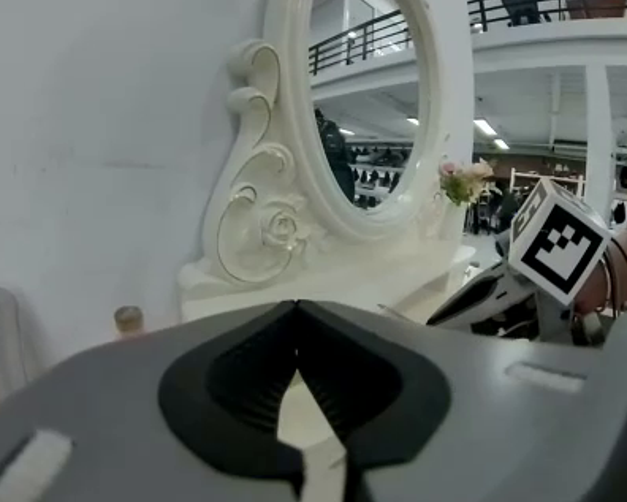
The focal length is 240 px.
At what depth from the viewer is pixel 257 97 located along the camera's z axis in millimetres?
230

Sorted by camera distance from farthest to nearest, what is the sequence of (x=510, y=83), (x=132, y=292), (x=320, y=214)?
(x=510, y=83)
(x=320, y=214)
(x=132, y=292)

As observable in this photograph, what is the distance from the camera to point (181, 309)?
282mm

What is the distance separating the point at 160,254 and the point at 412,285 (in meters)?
0.389

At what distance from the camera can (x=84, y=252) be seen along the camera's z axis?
213 mm

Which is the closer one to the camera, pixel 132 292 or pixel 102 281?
pixel 102 281

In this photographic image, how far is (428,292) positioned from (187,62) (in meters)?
0.664

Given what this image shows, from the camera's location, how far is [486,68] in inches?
75.09

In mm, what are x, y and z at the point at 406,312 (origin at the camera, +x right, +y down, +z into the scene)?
(191, 133, 500)

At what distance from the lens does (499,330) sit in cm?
20.3

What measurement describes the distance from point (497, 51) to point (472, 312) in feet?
10.843

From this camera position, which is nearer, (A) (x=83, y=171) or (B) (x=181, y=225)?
(A) (x=83, y=171)

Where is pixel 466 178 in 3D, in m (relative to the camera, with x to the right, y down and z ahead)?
(0.470, -0.199, 0.643)

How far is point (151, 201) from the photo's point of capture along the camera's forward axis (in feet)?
0.801

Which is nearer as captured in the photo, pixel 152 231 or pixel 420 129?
pixel 152 231

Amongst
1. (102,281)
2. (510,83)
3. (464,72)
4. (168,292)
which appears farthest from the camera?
(510,83)

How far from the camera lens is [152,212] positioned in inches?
9.83

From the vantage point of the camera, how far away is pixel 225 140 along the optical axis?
0.893 feet

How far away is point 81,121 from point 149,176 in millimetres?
101

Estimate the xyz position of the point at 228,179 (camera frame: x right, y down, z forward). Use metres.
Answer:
(-0.101, -0.082, 0.263)

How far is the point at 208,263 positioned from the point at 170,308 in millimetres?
89

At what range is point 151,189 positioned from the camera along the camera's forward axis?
0.239m

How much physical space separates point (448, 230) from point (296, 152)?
26.24 inches
